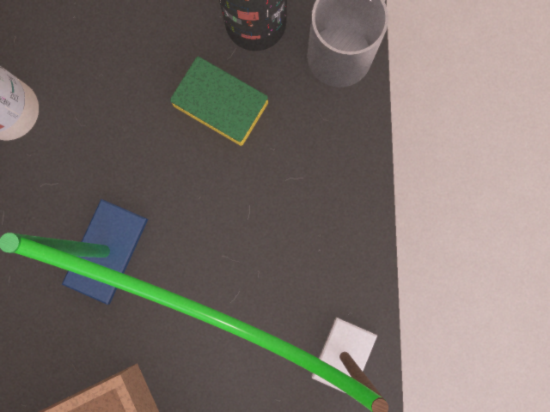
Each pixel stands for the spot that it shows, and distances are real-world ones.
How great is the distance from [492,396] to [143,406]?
1.210 metres

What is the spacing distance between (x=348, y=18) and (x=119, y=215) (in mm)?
358

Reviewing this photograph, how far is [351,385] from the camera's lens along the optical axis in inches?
18.71

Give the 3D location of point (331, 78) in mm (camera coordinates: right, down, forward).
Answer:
(66, -150, 714)

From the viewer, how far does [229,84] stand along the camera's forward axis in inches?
28.24

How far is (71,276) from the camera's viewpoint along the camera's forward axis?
2.319ft

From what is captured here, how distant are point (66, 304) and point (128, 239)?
108 mm

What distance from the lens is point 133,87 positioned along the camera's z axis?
744 millimetres

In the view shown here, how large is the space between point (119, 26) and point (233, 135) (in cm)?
20.5

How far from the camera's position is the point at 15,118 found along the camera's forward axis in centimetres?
69.6

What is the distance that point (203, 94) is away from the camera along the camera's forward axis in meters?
0.716

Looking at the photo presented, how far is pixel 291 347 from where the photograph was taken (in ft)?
1.735

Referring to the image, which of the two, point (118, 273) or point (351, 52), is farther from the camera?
point (351, 52)

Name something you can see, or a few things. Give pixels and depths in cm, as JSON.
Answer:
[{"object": "sponge", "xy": [219, 100], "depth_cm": 71.5}]

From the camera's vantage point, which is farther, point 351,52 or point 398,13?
point 398,13

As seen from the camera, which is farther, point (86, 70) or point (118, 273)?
point (86, 70)

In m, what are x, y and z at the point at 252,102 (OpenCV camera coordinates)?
(-0.027, -0.122, 0.715)

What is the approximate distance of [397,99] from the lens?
1.677 metres
